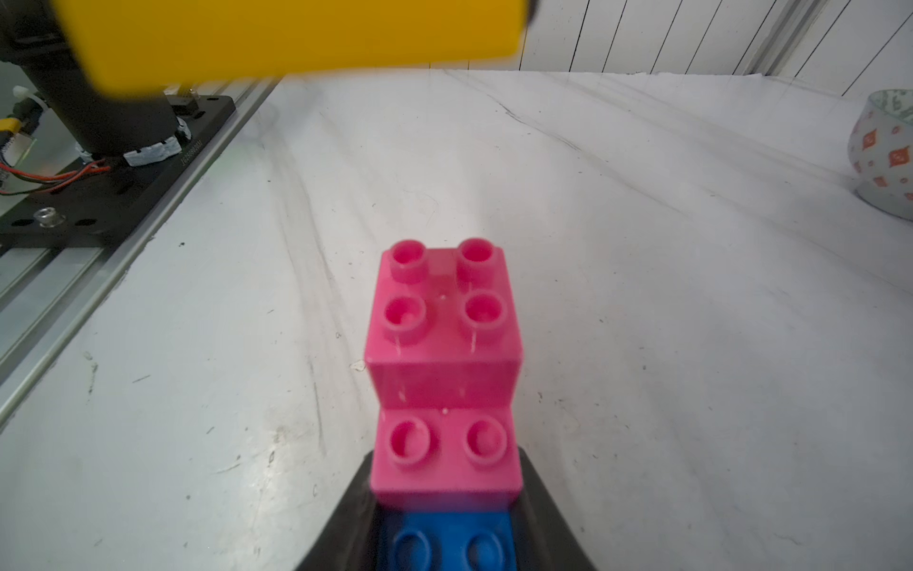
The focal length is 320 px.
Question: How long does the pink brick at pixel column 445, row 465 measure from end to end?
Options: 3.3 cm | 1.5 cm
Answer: 3.3 cm

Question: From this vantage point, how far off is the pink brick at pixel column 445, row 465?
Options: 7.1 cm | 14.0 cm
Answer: 7.1 cm

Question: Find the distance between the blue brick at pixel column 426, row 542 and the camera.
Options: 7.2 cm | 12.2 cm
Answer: 7.2 cm

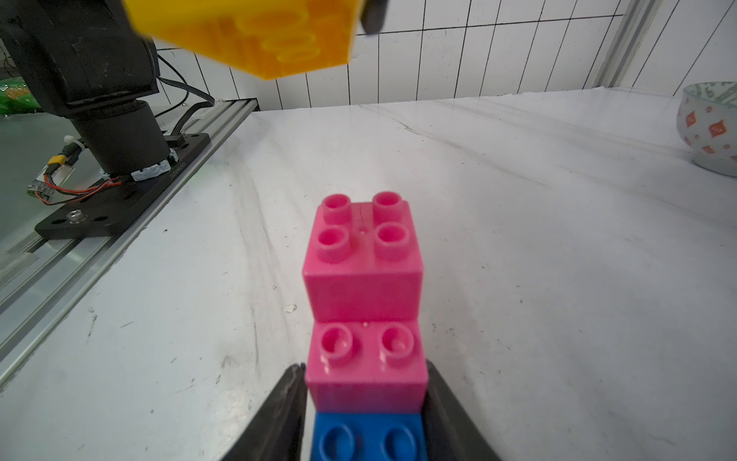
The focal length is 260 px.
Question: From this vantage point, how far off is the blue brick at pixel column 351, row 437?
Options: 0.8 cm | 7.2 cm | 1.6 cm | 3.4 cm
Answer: 7.2 cm

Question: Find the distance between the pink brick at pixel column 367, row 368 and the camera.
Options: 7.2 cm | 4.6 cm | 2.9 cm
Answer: 7.2 cm

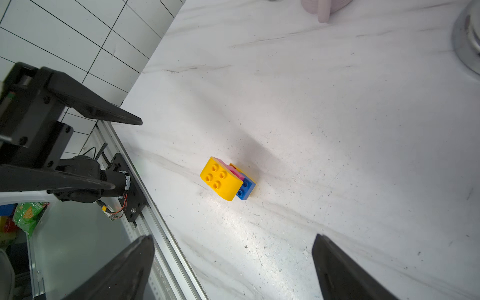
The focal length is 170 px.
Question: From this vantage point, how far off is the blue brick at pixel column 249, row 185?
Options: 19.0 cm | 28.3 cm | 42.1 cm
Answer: 28.3 cm

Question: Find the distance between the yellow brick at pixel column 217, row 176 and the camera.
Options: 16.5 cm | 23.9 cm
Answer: 23.9 cm

